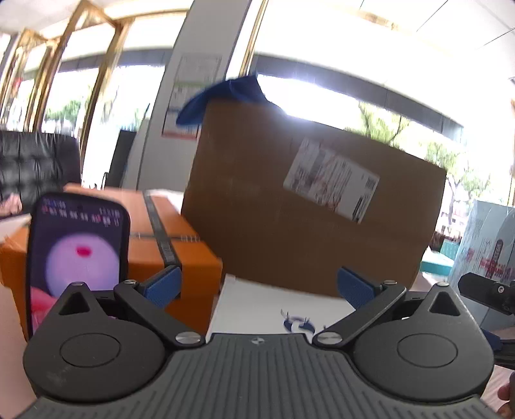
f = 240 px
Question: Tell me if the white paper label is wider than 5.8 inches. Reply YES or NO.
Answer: NO

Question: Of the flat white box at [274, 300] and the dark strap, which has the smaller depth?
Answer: the dark strap

